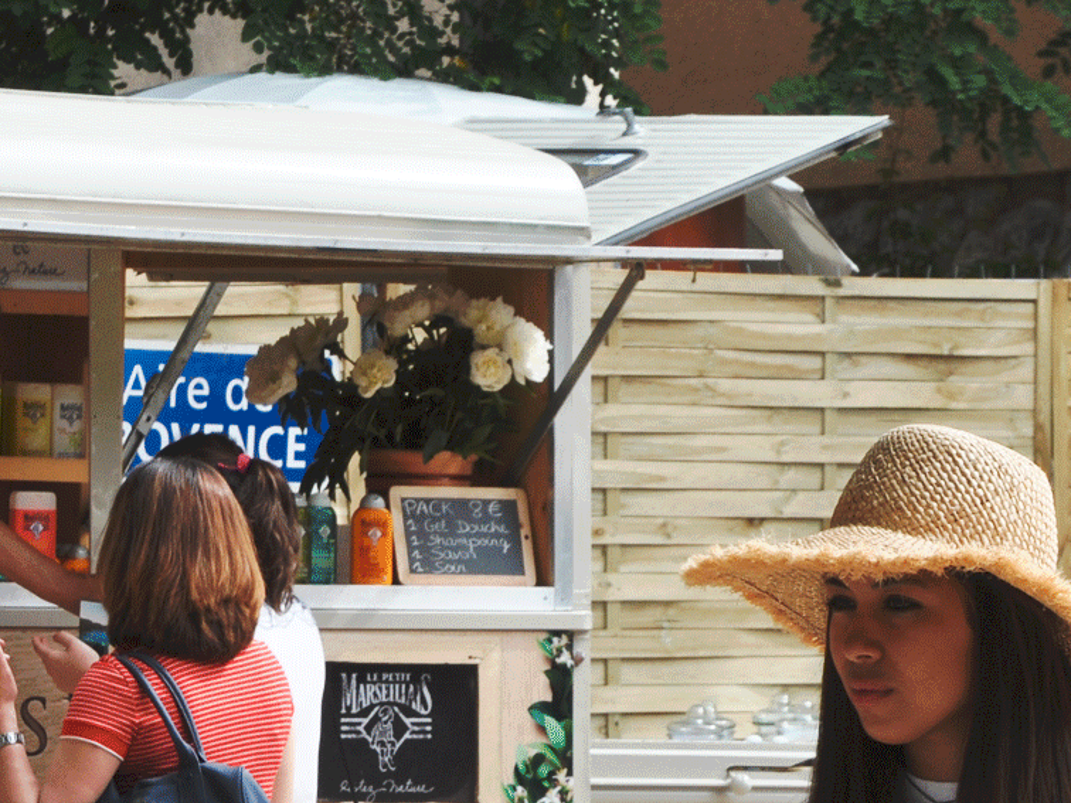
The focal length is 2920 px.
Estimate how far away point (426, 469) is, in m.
6.695
